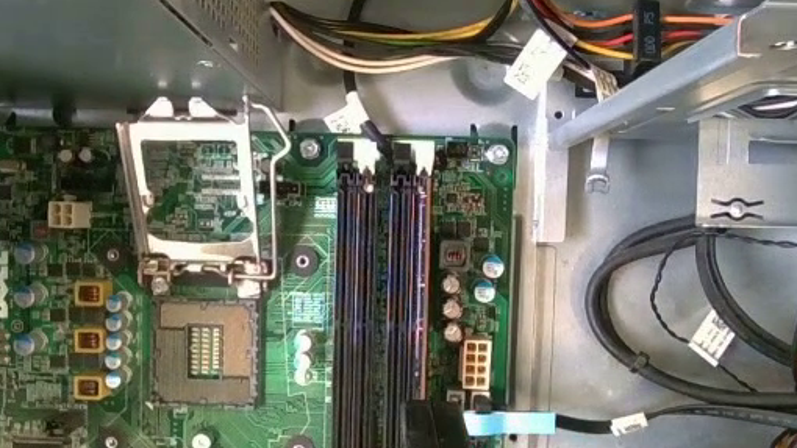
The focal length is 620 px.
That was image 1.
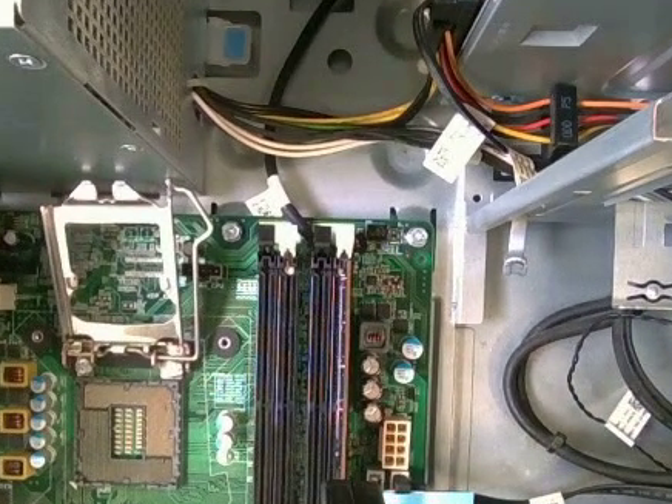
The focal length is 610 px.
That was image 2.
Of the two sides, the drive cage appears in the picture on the right.
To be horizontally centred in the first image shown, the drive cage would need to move left.
